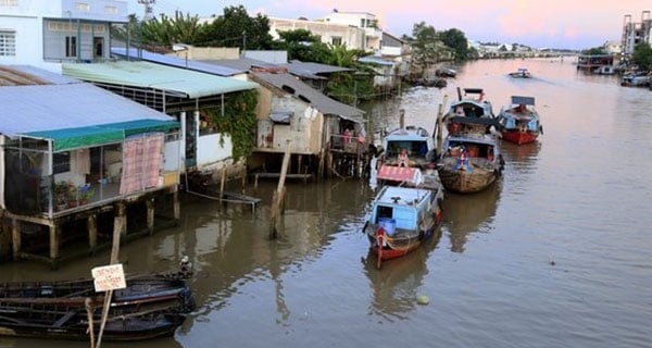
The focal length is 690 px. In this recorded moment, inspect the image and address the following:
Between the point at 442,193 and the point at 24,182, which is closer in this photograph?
the point at 24,182

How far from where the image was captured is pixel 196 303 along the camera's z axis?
1532cm

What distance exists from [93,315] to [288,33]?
143 feet

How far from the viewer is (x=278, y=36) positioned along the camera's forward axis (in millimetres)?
58438

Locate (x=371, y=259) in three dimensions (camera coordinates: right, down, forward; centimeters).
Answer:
(124, 235, 1909)

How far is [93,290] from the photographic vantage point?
1359 centimetres

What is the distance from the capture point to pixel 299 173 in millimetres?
27531

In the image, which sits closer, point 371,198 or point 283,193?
point 283,193

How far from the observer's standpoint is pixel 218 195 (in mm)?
23453

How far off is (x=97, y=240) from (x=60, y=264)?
162 centimetres

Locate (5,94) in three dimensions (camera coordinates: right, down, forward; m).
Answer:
(-8.36, -2.09, 18.12)

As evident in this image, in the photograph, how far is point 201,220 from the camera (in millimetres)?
21859

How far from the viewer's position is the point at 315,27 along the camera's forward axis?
69625mm

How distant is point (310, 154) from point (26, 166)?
502 inches

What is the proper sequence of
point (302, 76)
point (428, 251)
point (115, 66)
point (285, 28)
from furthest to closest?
point (285, 28), point (302, 76), point (115, 66), point (428, 251)

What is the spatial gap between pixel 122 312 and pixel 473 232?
12.9 meters

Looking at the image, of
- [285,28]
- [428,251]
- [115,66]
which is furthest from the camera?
[285,28]

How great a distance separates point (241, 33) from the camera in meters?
47.9

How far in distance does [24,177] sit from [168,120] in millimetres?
5091

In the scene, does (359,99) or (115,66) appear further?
(359,99)

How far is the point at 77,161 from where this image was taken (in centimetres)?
1883

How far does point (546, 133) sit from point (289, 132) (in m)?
24.0

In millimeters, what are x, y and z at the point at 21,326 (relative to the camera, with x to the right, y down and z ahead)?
(-5670, 2840, 12898)
